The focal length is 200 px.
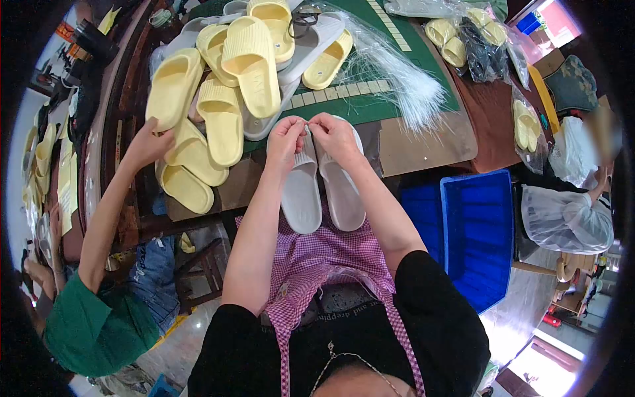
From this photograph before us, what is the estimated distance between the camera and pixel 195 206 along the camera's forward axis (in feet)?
1.531

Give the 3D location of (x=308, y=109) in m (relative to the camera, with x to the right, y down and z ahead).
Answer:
(-0.024, -0.236, 0.505)

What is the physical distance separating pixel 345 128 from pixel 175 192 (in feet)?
1.540

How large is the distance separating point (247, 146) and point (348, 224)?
0.313 m

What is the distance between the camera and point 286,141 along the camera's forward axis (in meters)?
0.366

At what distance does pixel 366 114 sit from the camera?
480 millimetres

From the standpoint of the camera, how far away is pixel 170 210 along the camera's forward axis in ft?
1.560

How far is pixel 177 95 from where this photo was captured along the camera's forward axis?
0.952 ft

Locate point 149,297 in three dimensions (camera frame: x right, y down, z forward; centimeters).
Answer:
(-51.6, 30.7, 40.4)

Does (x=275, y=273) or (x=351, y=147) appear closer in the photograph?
(x=351, y=147)

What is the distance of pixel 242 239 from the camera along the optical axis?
312 millimetres

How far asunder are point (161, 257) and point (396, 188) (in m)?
1.105

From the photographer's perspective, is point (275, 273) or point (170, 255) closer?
point (275, 273)

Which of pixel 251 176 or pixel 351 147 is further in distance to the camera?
pixel 251 176

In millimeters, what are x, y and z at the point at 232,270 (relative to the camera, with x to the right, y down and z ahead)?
(-136, 117, 290)

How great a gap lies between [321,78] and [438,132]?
357 millimetres

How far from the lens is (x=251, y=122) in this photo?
0.472m

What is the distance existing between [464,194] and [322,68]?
3.061 ft

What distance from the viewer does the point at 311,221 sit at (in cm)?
46.7

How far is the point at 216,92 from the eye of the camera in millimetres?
373

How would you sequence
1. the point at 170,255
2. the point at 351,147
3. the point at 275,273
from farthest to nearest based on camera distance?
the point at 170,255
the point at 275,273
the point at 351,147

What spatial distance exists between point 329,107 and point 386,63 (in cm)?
22.3

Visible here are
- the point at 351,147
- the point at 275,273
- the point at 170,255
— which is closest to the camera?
the point at 351,147
